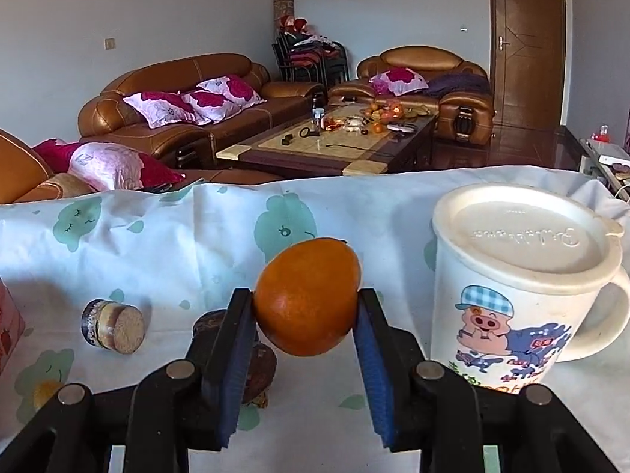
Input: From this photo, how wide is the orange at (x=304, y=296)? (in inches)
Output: 1.3 inches.
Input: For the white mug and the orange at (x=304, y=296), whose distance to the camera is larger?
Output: The white mug.
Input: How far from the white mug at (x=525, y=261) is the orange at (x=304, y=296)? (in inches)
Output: 3.8 inches.
